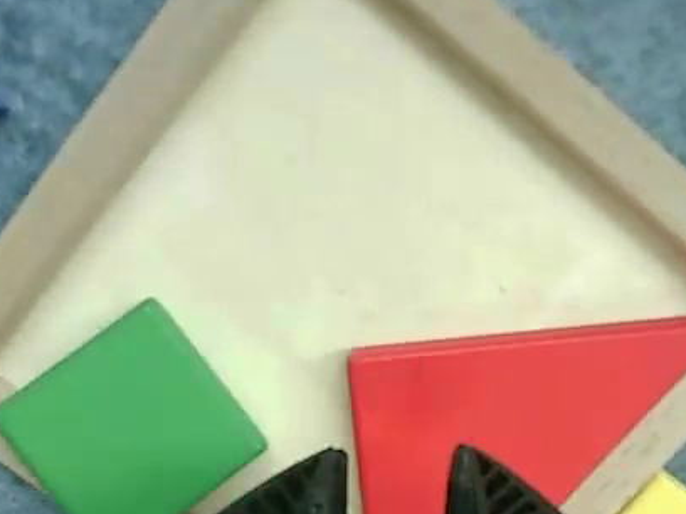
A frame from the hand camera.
A gripper closing on the green square at 130,424 needs an opening of about four centimetres.
